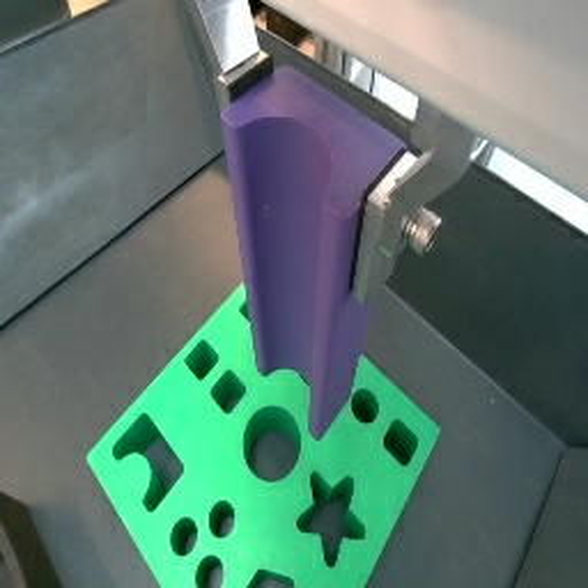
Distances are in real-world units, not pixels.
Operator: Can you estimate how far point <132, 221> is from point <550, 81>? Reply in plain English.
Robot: Straight-line distance, point <550, 81> to point <132, 221>: 52.0 centimetres.
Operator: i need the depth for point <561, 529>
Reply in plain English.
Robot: The scene depth at point <561, 529> is 31.4 centimetres.
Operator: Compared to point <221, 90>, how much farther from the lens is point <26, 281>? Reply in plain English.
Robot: Subtracting the depth of point <221, 90> from that of point <26, 281> gives 30.6 centimetres.
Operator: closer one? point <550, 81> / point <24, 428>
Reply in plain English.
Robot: In the depth comparison of point <550, 81> and point <24, 428>, the closer one is point <550, 81>.
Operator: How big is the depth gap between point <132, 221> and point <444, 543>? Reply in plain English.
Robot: In this image, point <132, 221> is behind point <444, 543> by roughly 17.6 centimetres.
